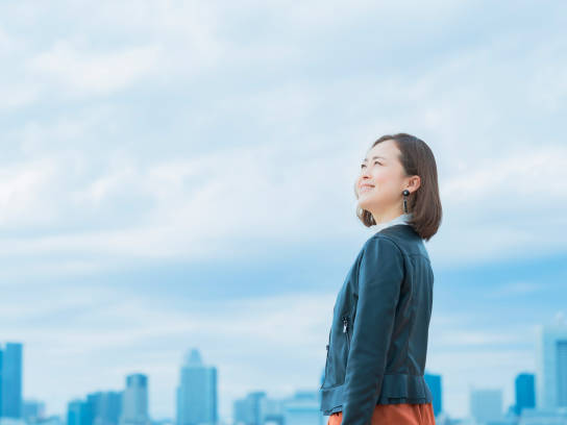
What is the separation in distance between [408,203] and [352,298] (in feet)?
1.54

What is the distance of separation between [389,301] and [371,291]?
0.23 ft

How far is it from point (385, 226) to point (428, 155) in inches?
13.4

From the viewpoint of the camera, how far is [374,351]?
3.16m

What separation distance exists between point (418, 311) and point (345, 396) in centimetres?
45

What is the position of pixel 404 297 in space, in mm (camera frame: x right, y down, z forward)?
(440, 307, 3321)

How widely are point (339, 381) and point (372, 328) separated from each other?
241mm

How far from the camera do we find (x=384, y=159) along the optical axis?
11.8 feet

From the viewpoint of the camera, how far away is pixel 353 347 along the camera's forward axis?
3179 millimetres

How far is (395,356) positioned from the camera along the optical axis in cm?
326

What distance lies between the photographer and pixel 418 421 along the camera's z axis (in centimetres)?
330

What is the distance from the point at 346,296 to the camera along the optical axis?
3365 millimetres

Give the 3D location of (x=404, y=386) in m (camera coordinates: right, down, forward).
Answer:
(0.43, 0.62, 3.24)

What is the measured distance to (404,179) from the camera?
356cm

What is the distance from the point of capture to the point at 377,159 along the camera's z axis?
11.8 feet

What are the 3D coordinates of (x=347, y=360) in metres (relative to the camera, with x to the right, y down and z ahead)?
(0.23, 0.53, 3.25)

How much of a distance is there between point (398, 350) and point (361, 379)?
216 millimetres

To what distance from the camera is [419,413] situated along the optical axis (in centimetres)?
332
